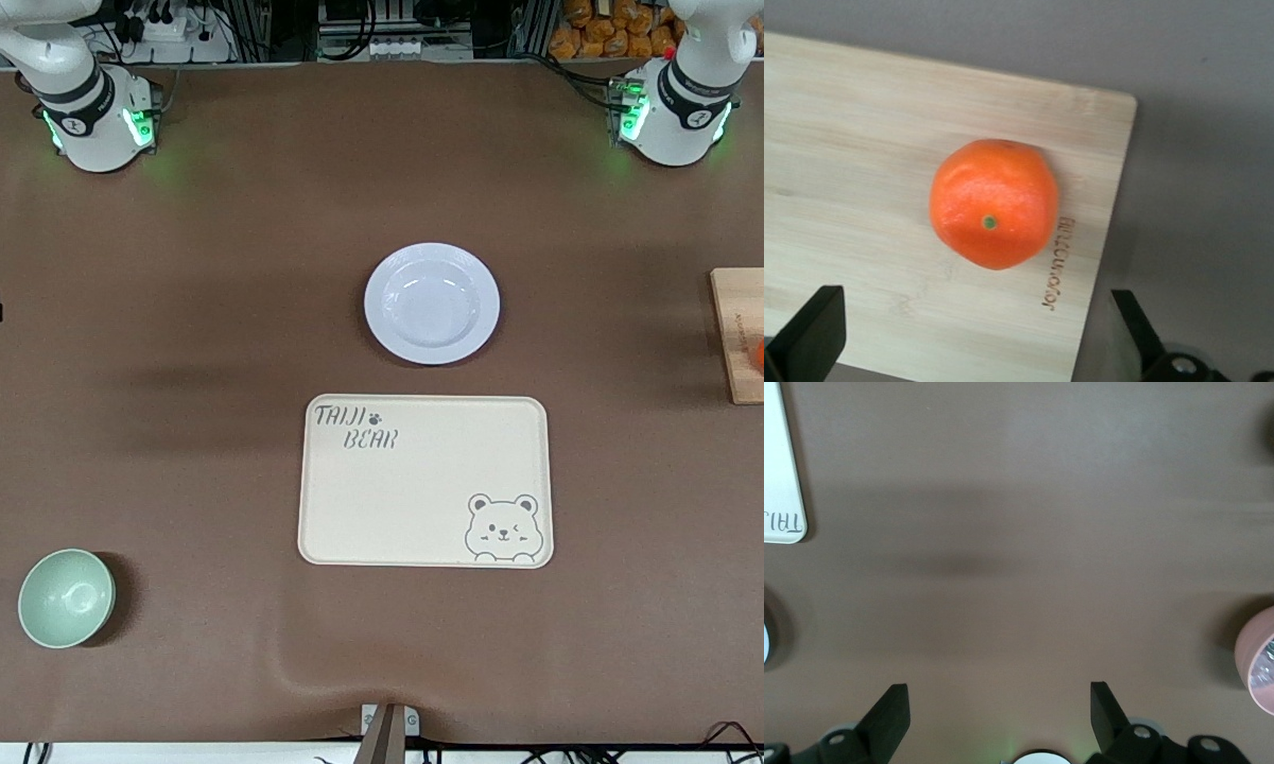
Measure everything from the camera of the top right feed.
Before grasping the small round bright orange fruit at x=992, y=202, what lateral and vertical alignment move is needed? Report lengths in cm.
0.3cm to the right, 2.4cm up.

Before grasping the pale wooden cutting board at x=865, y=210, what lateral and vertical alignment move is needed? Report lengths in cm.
8.7cm to the left, 0.4cm up.

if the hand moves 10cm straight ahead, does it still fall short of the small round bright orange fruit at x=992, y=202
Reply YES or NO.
NO.

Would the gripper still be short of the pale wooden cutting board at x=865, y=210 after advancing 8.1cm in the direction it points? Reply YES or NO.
YES.

